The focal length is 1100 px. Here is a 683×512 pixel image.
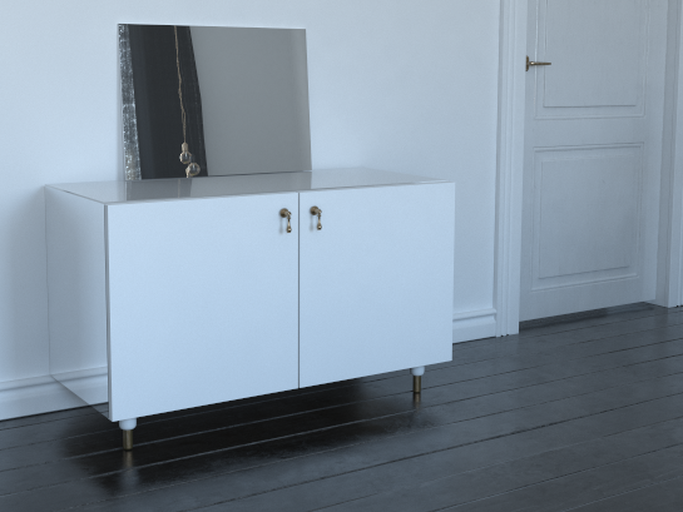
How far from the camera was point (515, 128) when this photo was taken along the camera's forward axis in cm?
446

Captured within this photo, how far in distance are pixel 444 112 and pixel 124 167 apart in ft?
4.39

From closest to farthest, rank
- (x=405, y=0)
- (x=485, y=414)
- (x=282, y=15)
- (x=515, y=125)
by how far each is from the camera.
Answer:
(x=485, y=414), (x=282, y=15), (x=405, y=0), (x=515, y=125)

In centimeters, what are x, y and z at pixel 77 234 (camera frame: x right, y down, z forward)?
(-77, -6, 326)

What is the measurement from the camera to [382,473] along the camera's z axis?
3071 mm

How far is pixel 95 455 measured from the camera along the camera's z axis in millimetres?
3219

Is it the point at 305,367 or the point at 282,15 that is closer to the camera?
the point at 305,367

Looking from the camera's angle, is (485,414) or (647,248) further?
(647,248)

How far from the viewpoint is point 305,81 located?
12.8 ft

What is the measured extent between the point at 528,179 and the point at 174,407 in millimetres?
2047

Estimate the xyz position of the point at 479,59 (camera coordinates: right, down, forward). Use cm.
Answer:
(55, -78, 434)

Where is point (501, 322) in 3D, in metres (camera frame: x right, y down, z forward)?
(0.67, 0.27, 4.58)

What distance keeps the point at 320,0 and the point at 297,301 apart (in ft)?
3.86

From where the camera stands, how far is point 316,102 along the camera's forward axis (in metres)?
3.97

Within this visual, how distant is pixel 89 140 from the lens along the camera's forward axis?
140 inches

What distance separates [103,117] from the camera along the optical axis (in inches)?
140

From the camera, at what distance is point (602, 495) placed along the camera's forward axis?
2.92 m

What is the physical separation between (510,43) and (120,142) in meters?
1.67

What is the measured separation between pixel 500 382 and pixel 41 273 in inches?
63.4

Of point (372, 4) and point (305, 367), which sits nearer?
point (305, 367)

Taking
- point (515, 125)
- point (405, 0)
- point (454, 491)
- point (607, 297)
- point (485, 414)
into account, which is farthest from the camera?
point (607, 297)

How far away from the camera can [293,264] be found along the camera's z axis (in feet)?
11.1

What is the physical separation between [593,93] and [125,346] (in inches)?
101
